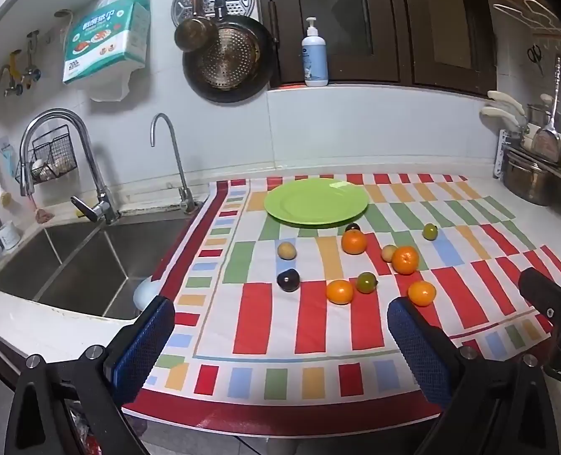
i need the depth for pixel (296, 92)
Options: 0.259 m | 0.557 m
0.557 m

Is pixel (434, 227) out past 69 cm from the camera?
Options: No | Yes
No

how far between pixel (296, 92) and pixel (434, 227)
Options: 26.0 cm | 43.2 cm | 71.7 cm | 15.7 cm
43.2 cm

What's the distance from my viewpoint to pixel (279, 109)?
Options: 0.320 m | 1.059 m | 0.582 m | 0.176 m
0.582 m

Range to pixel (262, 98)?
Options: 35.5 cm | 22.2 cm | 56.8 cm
56.8 cm

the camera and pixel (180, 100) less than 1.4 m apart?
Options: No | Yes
Yes

